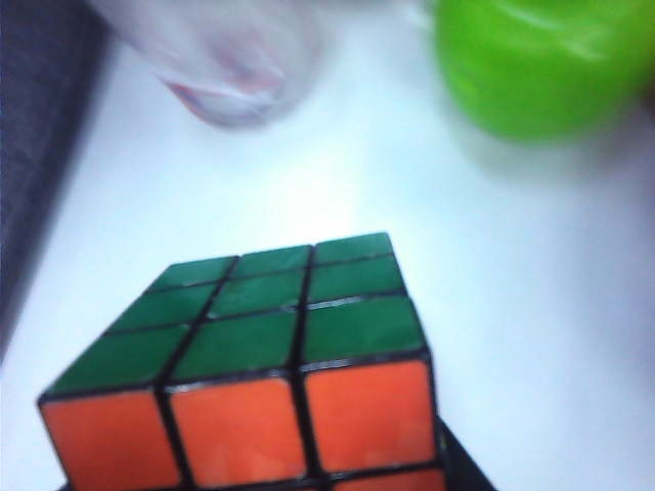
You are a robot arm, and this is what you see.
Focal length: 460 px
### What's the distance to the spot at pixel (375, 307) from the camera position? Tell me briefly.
Roughly 81mm.

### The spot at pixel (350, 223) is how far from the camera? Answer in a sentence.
I'd estimate 201mm.

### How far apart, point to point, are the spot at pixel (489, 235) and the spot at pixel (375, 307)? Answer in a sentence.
They're about 124mm apart.

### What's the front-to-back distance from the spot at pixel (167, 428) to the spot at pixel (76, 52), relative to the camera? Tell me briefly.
Approximately 164mm.

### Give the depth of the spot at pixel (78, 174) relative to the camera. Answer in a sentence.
It's roughly 229mm from the lens.

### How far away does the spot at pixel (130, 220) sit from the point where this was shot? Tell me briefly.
Roughly 218mm from the viewpoint.

